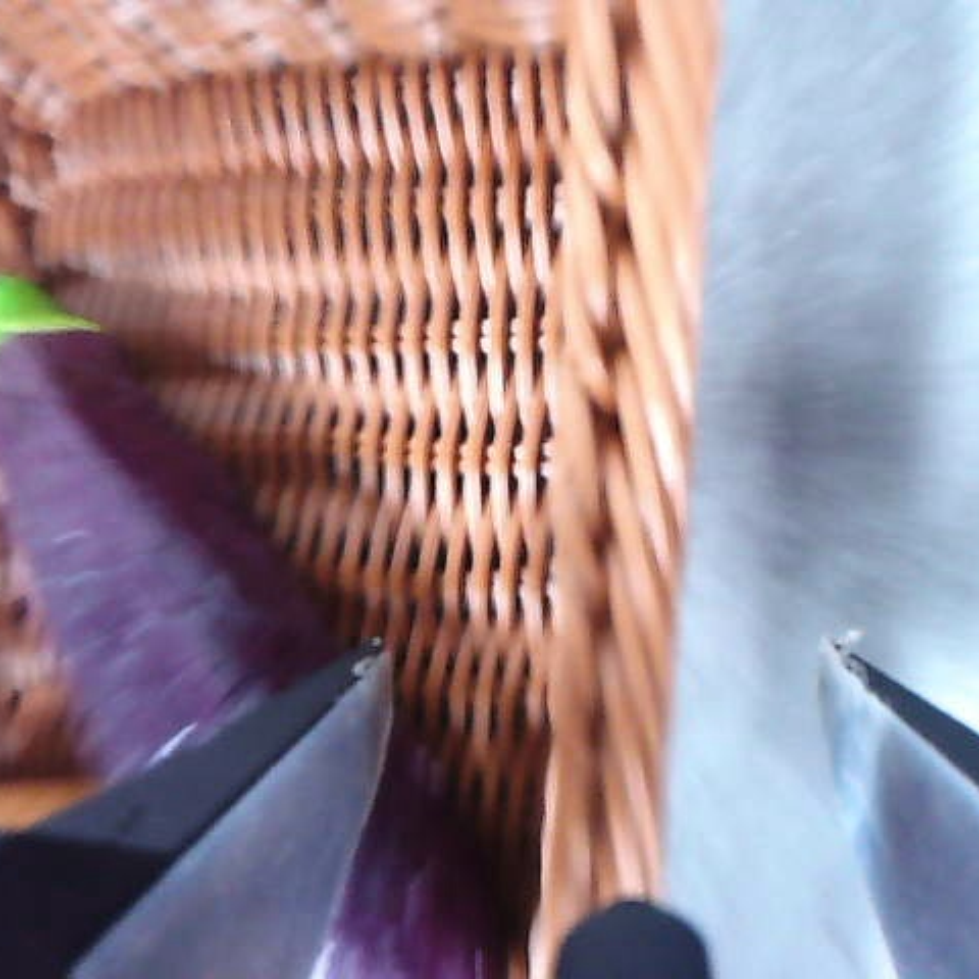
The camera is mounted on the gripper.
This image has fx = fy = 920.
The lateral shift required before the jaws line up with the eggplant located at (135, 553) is 8 cm to the left.
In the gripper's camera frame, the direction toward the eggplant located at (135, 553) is up.
